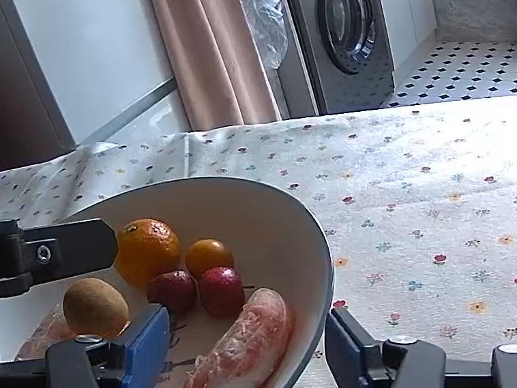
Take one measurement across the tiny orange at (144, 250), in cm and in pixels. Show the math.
Physical span ≈ 3.9 cm
Opposite edges: (115, 268), (174, 233)
Apparent span = sqrt((174 - 115)^2 + (268 - 233)^2) = 69 px
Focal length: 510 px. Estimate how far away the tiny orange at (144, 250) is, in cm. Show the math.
Depth = focal length * physical span / apparent span = 510 * 3.9 / 69 = 28.8 cm
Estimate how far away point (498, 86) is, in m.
1.913
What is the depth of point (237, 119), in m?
1.274
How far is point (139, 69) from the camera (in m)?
1.124
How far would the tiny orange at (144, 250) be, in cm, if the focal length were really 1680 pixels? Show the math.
Depth = focal length * physical span / apparent span = 1680 * 3.9 / 69 = 95.0 cm
